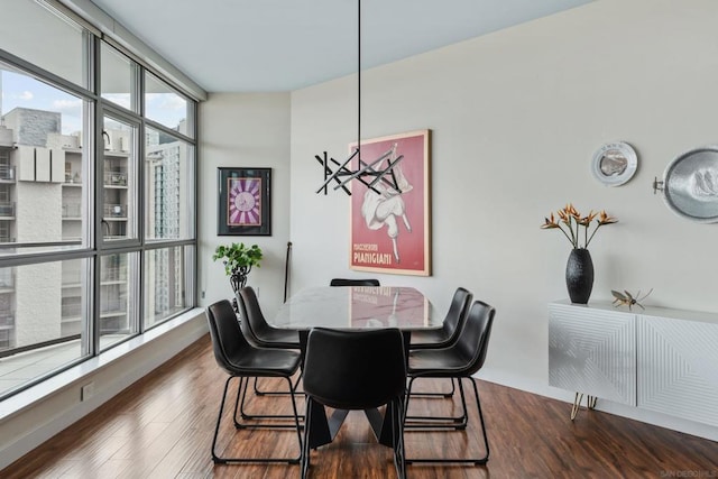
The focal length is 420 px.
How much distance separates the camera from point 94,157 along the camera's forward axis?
11.0ft

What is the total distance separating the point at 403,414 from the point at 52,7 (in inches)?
140

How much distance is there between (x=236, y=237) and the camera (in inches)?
214

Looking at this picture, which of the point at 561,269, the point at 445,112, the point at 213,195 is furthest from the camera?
the point at 213,195

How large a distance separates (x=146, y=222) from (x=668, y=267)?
14.8 feet

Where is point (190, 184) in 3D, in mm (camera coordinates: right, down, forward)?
(-2168, -706, 5363)

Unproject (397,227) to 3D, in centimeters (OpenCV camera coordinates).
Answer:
(41, -13, 440)

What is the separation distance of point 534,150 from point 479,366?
78.2 inches

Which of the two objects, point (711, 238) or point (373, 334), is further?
point (711, 238)

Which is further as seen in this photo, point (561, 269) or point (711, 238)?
point (561, 269)

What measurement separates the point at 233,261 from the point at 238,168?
124 centimetres

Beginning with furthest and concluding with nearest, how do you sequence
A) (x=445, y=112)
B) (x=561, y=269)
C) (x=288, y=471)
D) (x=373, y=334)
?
(x=445, y=112), (x=561, y=269), (x=288, y=471), (x=373, y=334)

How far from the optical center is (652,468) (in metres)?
2.36

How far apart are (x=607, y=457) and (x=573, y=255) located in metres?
1.30

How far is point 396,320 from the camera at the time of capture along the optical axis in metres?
2.38

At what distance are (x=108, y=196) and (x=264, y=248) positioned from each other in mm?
2101

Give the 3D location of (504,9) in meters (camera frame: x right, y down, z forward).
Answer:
(1.15, -1.82, 3.30)

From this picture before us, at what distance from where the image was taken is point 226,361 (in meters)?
2.38

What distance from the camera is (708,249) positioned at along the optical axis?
2.72 meters

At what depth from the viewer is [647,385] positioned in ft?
8.56

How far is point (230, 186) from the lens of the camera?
543 centimetres

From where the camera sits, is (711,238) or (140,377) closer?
(711,238)

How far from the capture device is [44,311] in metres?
2.88
